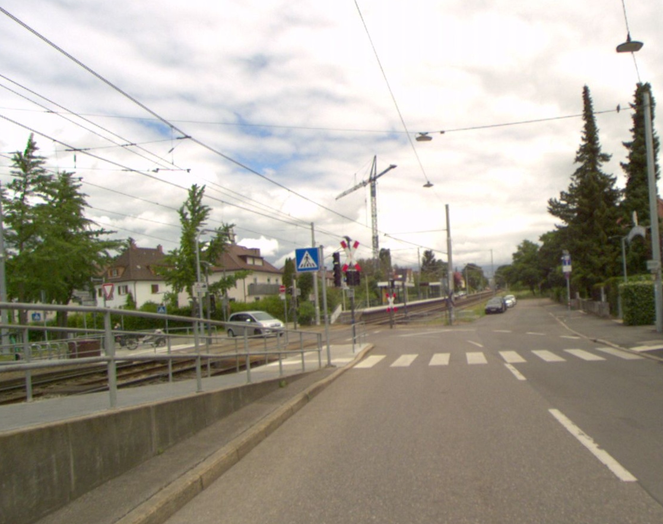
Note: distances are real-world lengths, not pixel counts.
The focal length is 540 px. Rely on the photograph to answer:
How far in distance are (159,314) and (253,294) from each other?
715 inches

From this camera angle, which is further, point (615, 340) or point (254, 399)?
point (615, 340)

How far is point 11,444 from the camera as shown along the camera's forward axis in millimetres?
4564

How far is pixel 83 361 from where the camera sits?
20725 millimetres

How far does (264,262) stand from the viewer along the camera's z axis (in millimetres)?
79366

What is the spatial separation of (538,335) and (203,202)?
120ft

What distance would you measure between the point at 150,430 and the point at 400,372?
27.9 ft

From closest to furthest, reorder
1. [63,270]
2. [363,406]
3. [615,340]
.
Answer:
[363,406], [615,340], [63,270]

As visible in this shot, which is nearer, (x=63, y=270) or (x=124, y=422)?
(x=124, y=422)

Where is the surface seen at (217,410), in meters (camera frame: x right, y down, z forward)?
(-1.35, 1.88, 7.01)

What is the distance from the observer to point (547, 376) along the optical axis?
35.4 ft

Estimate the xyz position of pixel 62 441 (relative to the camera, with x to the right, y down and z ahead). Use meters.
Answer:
(-2.01, 1.41, 4.52)

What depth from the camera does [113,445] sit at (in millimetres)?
4833

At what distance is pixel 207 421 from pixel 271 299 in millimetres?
58640

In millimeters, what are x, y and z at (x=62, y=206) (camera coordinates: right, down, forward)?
(-16982, -3439, 39791)

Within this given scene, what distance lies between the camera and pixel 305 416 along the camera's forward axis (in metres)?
8.50

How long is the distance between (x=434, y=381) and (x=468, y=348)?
8.03 meters

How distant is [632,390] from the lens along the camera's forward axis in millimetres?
8608

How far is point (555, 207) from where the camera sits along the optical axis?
65.3 m

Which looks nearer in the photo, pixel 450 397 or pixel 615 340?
pixel 450 397

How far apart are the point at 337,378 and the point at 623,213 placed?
29177 mm

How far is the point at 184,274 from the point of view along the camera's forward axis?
160ft

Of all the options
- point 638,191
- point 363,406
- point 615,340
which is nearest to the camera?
point 363,406
